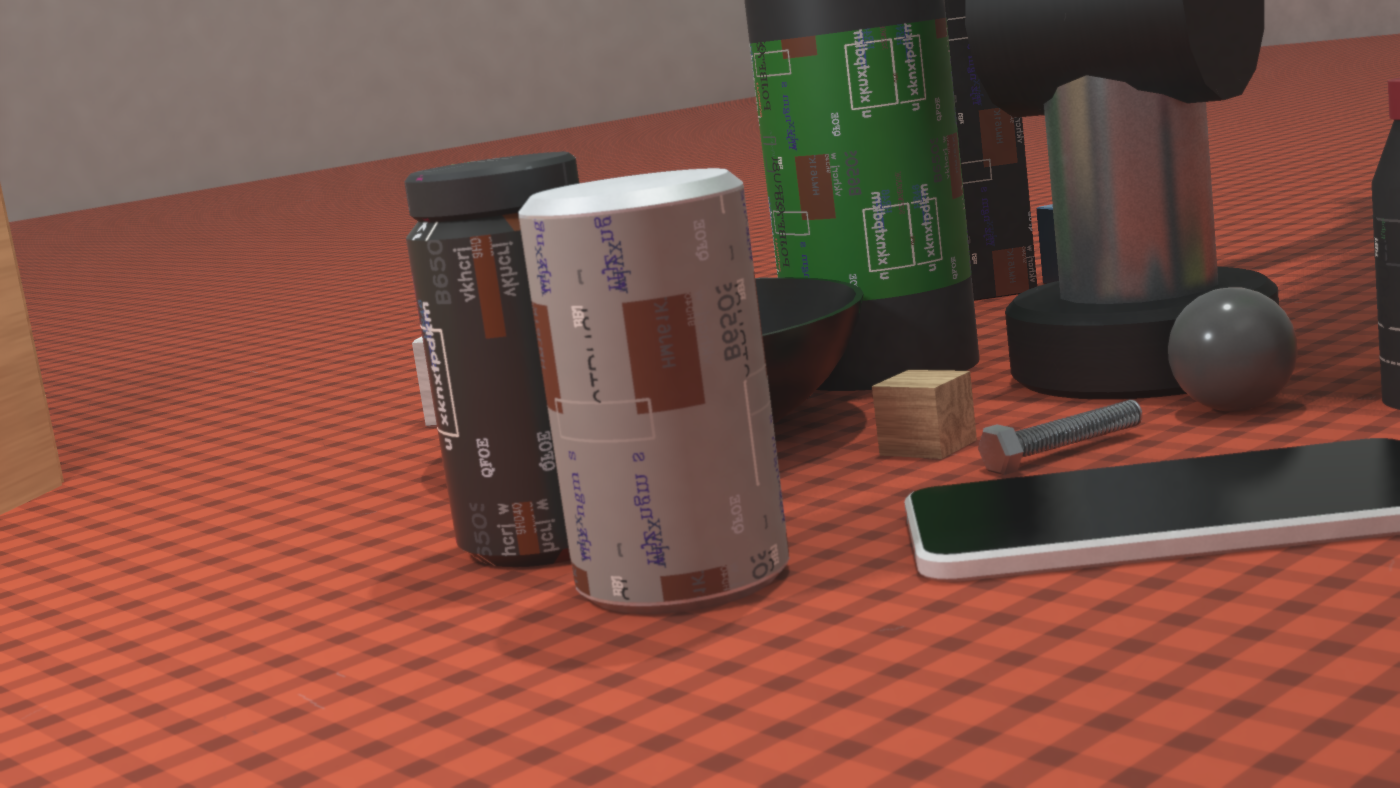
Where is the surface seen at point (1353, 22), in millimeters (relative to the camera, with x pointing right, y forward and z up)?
(1227, 3213, 698)

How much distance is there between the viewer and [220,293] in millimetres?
1465

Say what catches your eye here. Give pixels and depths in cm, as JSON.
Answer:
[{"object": "ball", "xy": [1232, 349], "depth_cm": 61.2}, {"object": "can", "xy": [657, 389], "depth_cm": 47.7}]

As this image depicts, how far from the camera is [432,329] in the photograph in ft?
1.798

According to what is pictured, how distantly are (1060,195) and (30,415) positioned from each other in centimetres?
45.8

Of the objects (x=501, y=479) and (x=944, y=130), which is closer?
(x=501, y=479)

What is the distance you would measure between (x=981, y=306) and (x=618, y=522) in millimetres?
476

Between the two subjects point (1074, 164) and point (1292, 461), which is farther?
point (1074, 164)

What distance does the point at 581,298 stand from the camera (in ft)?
1.563

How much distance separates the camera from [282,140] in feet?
10.991

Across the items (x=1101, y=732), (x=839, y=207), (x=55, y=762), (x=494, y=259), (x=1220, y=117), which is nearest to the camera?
(x=1101, y=732)

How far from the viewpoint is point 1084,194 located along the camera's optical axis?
2.252 feet

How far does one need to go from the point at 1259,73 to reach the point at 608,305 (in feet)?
7.520

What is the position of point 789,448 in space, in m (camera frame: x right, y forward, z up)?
(0.035, 0.669, -0.021)

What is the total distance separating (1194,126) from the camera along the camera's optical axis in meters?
0.678

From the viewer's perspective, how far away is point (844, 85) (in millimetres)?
726

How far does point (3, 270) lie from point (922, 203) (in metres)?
0.403

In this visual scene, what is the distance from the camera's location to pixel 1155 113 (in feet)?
2.197
